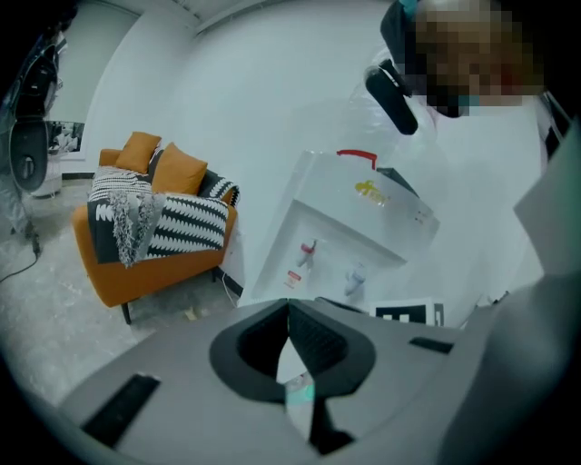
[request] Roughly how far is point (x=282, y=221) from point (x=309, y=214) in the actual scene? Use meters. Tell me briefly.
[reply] Estimated: 0.056m.
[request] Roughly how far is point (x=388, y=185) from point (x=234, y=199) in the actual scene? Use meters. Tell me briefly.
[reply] Estimated: 0.707m.
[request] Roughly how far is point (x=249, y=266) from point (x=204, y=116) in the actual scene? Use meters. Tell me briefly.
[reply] Estimated: 1.149m.
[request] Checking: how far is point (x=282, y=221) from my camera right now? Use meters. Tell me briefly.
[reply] Looks like 0.273m.
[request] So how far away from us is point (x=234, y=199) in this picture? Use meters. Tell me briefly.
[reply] 0.711m from the camera.
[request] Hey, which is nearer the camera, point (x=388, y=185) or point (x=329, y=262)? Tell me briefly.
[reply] Point (x=388, y=185), I think.
